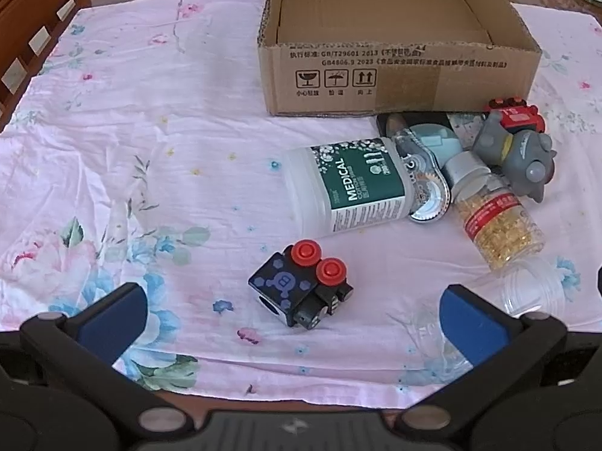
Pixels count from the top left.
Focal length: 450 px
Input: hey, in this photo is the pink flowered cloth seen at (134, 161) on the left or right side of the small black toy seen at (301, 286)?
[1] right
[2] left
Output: [2] left
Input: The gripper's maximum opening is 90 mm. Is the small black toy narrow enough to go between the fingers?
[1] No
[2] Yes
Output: [2] Yes
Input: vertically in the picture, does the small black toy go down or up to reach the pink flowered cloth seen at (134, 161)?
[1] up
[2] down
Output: [1] up
